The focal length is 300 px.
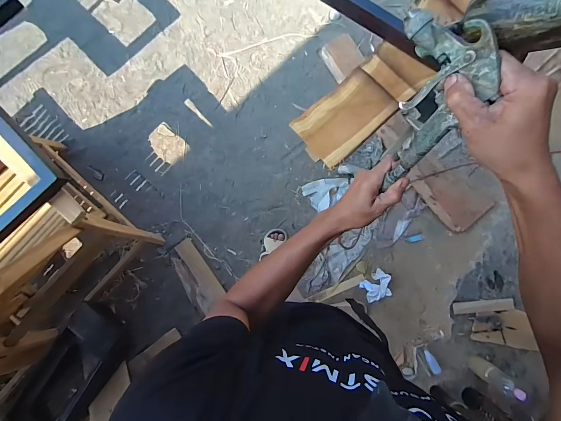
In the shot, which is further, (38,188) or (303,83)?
(303,83)

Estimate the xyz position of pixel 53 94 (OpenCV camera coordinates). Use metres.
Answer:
(-1.092, -0.556, 1.423)

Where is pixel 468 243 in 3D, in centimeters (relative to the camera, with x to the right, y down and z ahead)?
(87.3, 15.1, 137.1)

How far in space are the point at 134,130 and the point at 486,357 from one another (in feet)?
6.363

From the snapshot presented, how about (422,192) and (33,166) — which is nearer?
(33,166)

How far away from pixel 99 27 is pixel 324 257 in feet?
5.133

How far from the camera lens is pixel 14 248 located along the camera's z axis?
1.093 metres

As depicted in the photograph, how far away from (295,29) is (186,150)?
0.829 m

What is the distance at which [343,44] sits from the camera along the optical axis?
58.95 inches

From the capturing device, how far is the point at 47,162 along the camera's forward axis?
2.963ft

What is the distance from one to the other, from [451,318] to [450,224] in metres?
0.429

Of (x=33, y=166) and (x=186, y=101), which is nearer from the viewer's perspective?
(x=33, y=166)

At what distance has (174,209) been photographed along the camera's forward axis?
1.447 metres

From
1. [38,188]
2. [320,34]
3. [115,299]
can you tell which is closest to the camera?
[38,188]

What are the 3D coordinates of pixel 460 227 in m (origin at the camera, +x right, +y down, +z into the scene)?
(0.848, 0.079, 1.393)

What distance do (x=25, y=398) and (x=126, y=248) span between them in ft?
2.187

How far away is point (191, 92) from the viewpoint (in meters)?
1.473

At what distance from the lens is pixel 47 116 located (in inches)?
55.58

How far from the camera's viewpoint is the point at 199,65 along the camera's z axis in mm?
1475

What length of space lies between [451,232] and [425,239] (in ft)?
0.389

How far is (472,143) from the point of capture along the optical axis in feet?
0.997

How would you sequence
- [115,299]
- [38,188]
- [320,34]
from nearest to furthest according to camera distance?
[38,188]
[115,299]
[320,34]

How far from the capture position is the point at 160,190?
4.780ft
